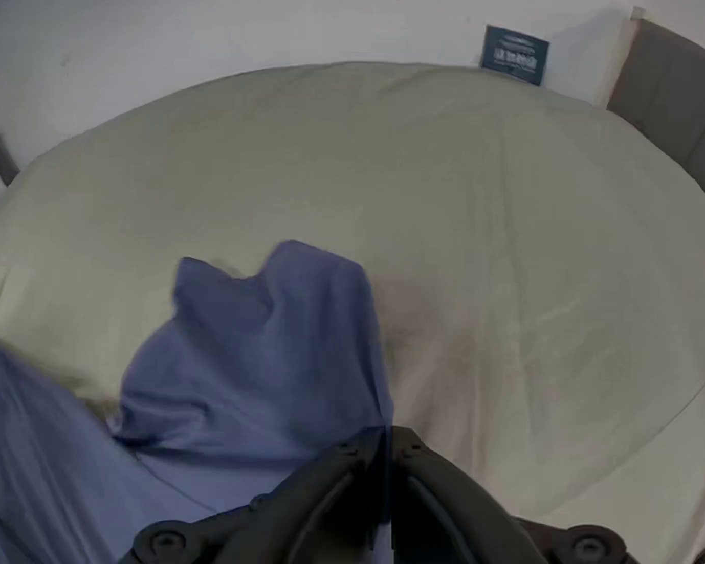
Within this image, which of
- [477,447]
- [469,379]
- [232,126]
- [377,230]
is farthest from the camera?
[232,126]

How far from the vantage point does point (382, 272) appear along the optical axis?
0.182 m

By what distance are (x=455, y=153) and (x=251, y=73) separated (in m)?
0.577

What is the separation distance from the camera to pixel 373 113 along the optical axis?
327 mm

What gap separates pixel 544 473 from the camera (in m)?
0.107

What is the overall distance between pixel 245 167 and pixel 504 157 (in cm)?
26.2

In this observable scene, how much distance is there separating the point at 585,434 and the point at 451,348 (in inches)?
3.88

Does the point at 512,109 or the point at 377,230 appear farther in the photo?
the point at 512,109

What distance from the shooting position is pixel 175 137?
1.154ft

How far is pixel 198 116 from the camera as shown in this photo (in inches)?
15.50

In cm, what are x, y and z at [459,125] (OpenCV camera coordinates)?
(12.4, -19.3, 30.4)

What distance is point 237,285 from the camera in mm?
187

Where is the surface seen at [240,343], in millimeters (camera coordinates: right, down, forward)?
(-69, 36, 168)

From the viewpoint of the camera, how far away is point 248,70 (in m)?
0.581

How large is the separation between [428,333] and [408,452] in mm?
84

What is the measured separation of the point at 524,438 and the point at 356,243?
160mm

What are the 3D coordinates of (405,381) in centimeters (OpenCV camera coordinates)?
(2.7, 5.2, 14.4)

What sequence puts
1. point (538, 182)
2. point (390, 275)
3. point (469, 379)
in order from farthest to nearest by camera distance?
point (538, 182) → point (390, 275) → point (469, 379)

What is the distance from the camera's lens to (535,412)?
0.126m

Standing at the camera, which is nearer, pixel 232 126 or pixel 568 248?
pixel 568 248

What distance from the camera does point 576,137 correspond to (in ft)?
1.000

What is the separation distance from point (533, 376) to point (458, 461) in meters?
0.065

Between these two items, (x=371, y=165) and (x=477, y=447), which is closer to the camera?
(x=477, y=447)
